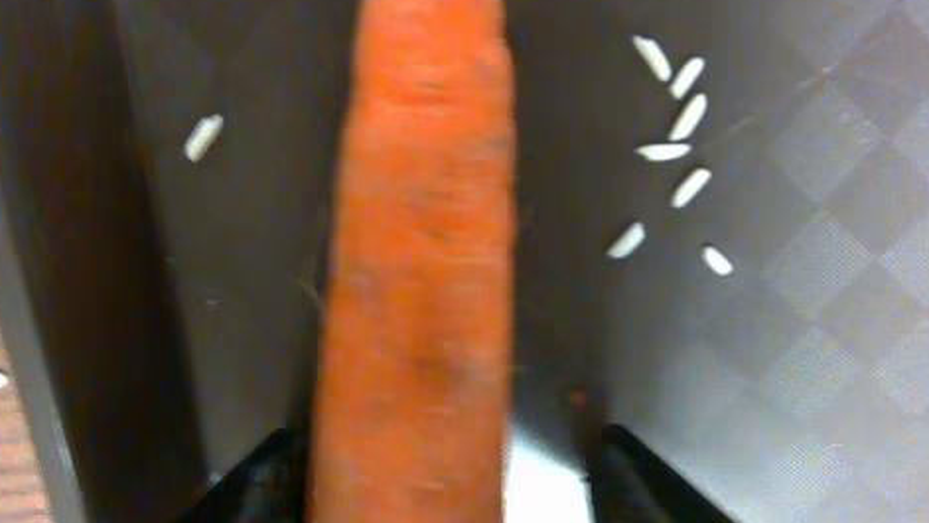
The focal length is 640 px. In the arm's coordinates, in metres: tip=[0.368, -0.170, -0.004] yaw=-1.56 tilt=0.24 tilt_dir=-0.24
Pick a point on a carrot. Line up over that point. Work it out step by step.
Carrot: at (419, 300)
Going straight down, the gripper lands at: (442, 458)
Gap right in the picture ≈ -0.004 m
Gap up in the picture ≈ 0.030 m
Picture right, in the arm's axes = (cos(yaw), sin(yaw)) = (cos(-1.56), sin(-1.56)) = (0.011, -1.000)
Picture up, in the arm's axes = (-sin(yaw), cos(yaw)) = (1.000, 0.011)
Move = gap right × picture right + gap up × picture up = -0.004 × (0.011, -1.000) + 0.030 × (1.000, 0.011) = (0.030, 0.004) m
Goal = tip + move = (0.368, -0.170) + (0.030, 0.004) = (0.398, -0.166) m
Distance to move = √(0.030² + 0.004²) = 0.030 m
Lined up before the move (within 0.02 m)? 0.030 ≥ 0.02, so no
